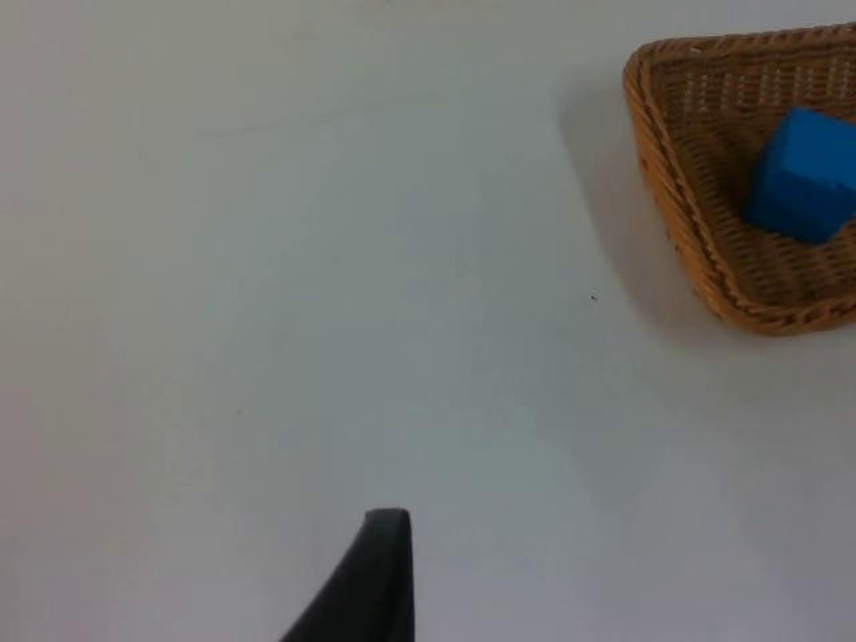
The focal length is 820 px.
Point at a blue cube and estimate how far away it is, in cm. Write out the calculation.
Position in the image: (804, 175)
Edge pixels: (792, 237), (825, 115)
Apparent size = sqrt((825 - 792)^2 + (237 - 115)^2) = 126 px
Real size ≈ 7.1 cm
Depth = focal length * real size / apparent size = 820 * 7.1 / 126 = 46.2 cm
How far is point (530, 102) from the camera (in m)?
0.554
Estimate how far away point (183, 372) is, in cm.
44.1
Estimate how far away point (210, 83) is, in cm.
53.6
